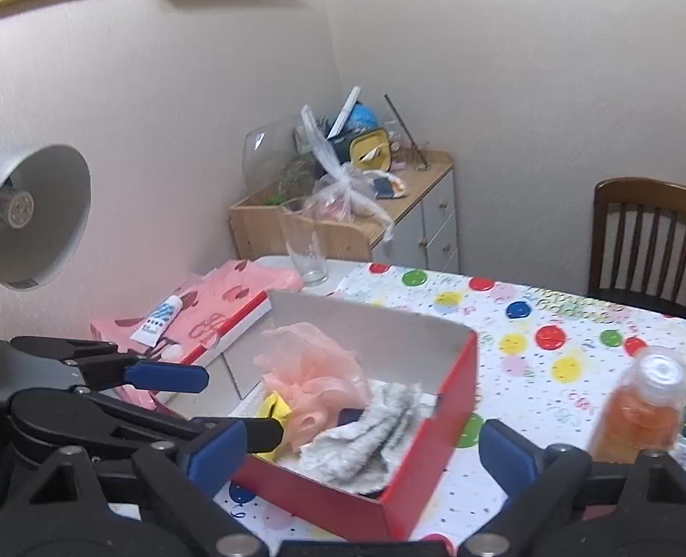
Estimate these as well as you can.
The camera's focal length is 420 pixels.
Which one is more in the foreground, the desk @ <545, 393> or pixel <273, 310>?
desk @ <545, 393>

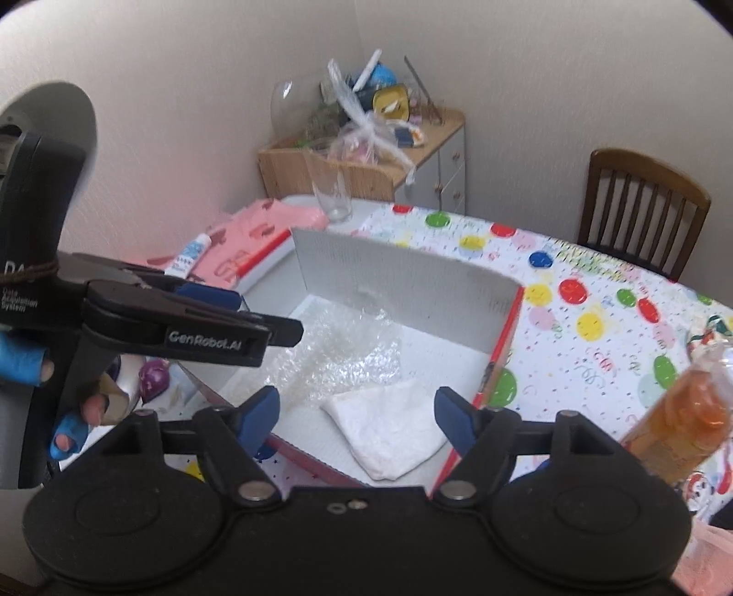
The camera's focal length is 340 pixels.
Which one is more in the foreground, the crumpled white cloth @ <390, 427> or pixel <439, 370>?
crumpled white cloth @ <390, 427>

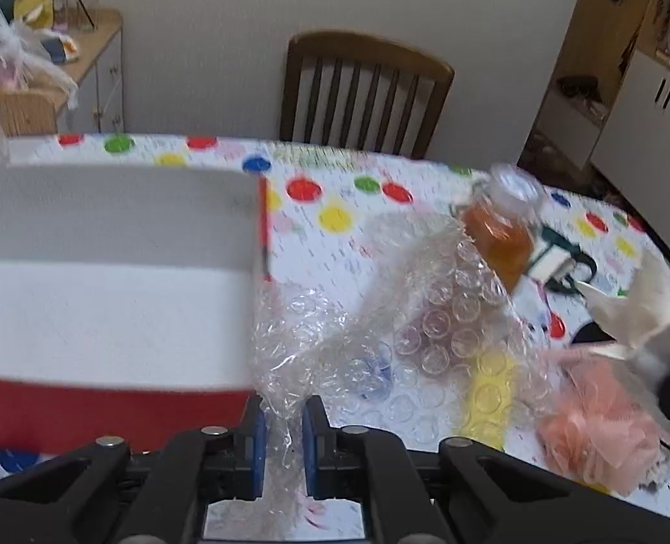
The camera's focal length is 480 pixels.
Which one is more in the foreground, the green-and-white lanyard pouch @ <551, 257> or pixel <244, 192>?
pixel <244, 192>

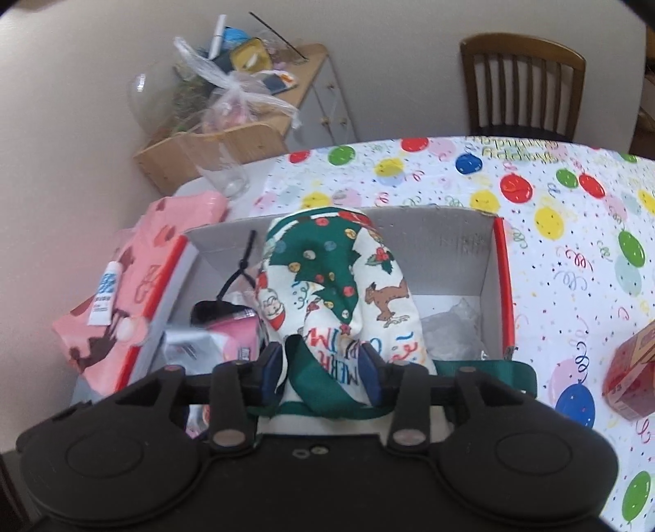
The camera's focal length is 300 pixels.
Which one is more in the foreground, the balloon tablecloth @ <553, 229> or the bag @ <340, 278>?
bag

